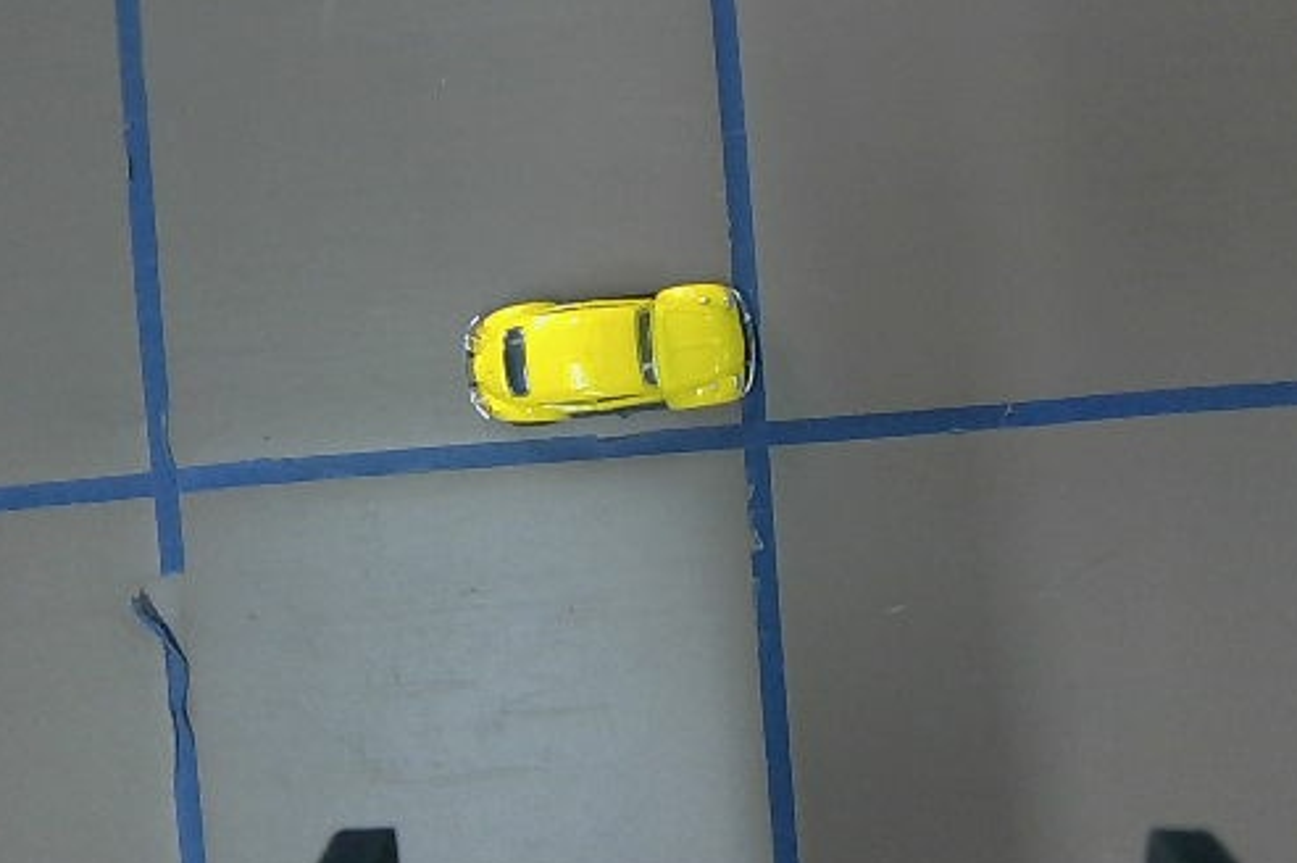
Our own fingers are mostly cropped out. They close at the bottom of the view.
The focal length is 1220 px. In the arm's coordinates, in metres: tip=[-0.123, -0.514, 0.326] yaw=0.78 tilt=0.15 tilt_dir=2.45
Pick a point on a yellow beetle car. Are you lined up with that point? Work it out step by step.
Yellow beetle car: pixel (545, 361)
Where the gripper would land: (720, 593)
Error right in the picture ≈ -0.063 m
Error up in the picture ≈ 0.092 m
Picture right, in the arm's axes = (cos(yaw), sin(yaw)) = (cos(0.78), sin(0.78)) = (0.711, 0.703)
Picture up, in the arm's axes = (-sin(yaw), cos(yaw)) = (-0.703, 0.711)
Move = error right · picture right + error up · picture up = -0.063 · (0.711, 0.703) + 0.092 · (-0.703, 0.711) = (-0.109, 0.021) m
Goal = tip + move = (-0.123, -0.514) + (-0.109, 0.021) = (-0.232, -0.493) m
Distance to move = √((-0.109)² + 0.021²) = 0.111 m
Lined up (within 0.02 m)? 0.111 ≥ 0.02, so no
